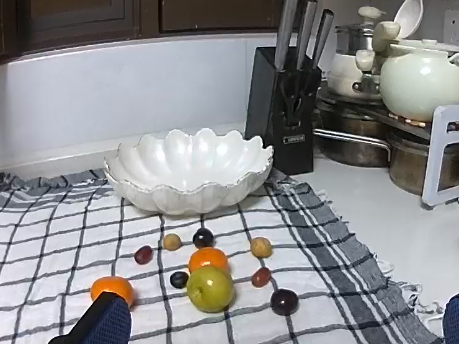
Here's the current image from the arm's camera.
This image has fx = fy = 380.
Which of the knife block at pixel x=283, y=96 or the green apple does not have the other one to its right, from the camera's view? The knife block.
Assuming the green apple and the knife block at pixel x=283, y=96 were identical in real size, which would cover more pixels, the green apple or the knife block at pixel x=283, y=96? The green apple.
Which direction should a lid resting on the green apple be shifted in the image to cover the knife block at pixel x=283, y=96 instead, right or left? Right.
Counting pixel rows from the top of the image, which of the knife block at pixel x=283, y=96 or the green apple has the lower row index? The knife block.
